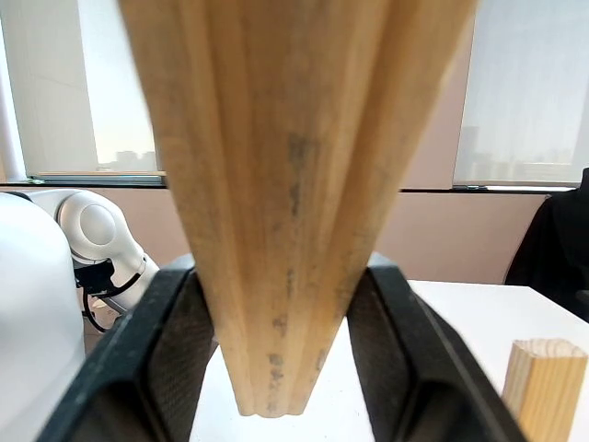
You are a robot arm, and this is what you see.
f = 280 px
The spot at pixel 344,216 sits 60 mm from the camera.
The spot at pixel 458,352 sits 55 mm from the camera.
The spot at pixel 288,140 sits 50 mm from the camera.
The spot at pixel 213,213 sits 58 mm from the camera.
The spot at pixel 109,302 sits 358 mm from the camera.
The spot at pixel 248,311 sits 77 mm from the camera.
